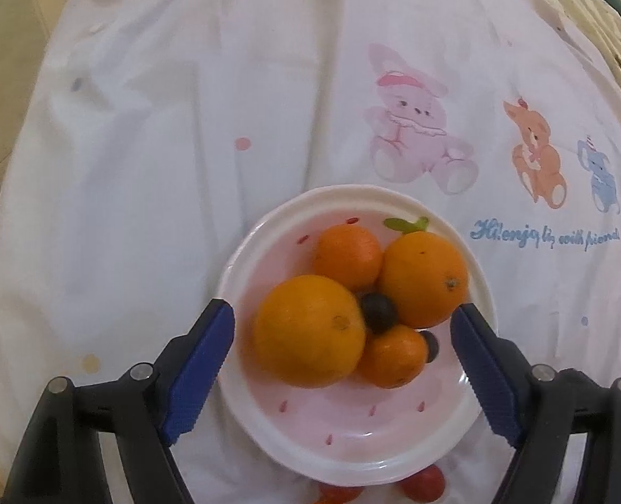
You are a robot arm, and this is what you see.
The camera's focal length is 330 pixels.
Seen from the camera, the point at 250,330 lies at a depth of 18.2cm.
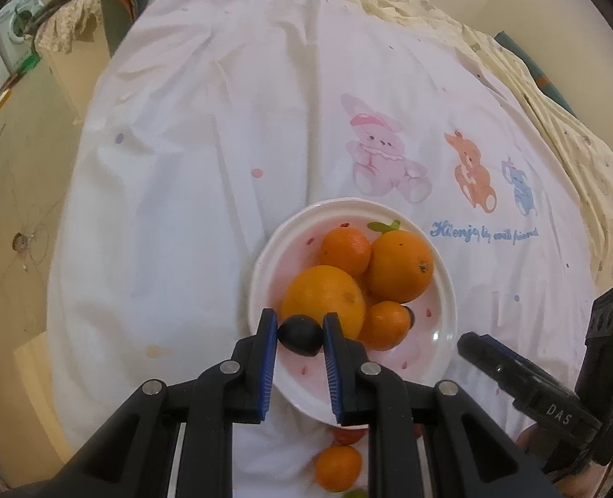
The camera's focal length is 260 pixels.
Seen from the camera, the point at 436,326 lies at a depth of 22.3cm.
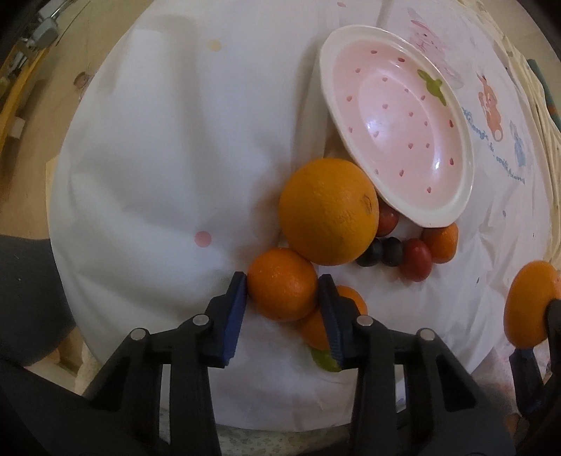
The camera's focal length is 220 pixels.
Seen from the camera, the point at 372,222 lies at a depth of 10.9cm.
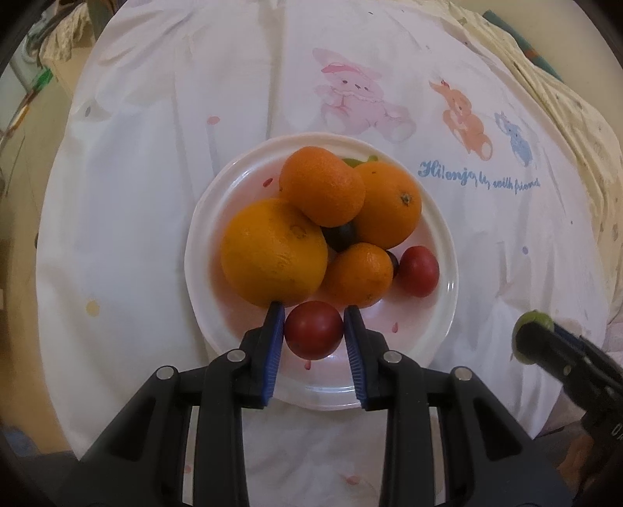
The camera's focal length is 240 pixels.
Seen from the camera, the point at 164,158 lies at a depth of 14.4cm.
